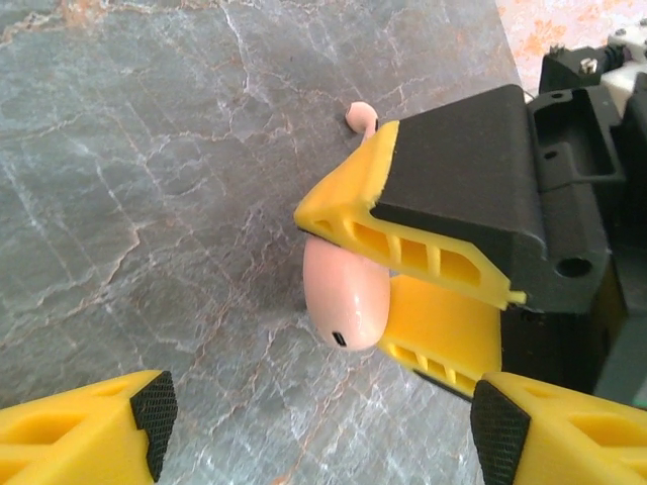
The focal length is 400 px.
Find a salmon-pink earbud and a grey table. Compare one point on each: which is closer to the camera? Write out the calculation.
Salmon-pink earbud: at (357, 116), depth ≈ 20.9 cm
Grey table: at (152, 202), depth ≈ 12.6 cm
Compare the depths: 12.6 < 20.9
Answer: grey table
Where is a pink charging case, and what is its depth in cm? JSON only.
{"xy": [339, 313], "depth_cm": 11.8}
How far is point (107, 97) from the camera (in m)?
0.124
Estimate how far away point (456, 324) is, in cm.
13.9
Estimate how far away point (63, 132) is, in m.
0.112
